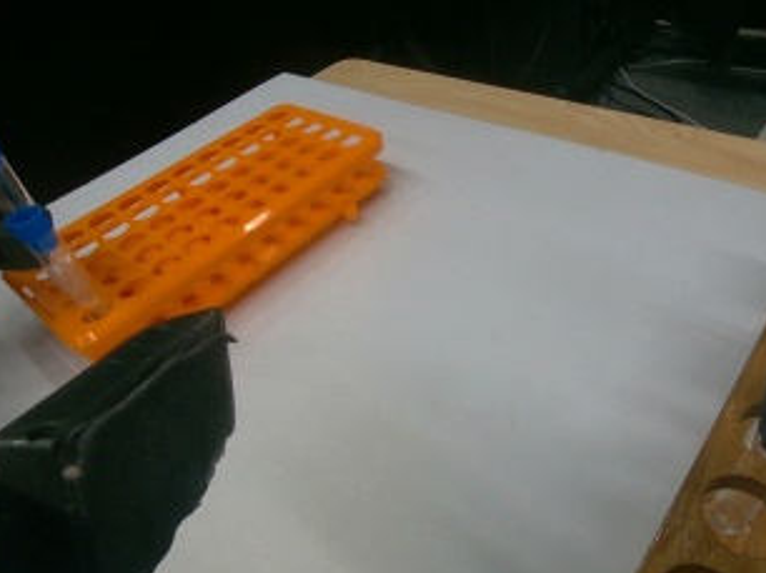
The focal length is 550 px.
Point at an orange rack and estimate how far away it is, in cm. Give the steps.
Location: (176, 243)
Edge pixels: (47, 323), (376, 132)
Size in the image = sqrt((376 - 47)^2 + (323 - 132)^2) = 380 px
Actual size ≈ 24.1 cm
Distance from the camera = focal length * actual size / size in the image = 550 * 24.1 / 380 = 34.9 cm
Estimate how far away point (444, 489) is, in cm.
25.4
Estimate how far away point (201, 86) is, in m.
1.09
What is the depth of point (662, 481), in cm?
24.2
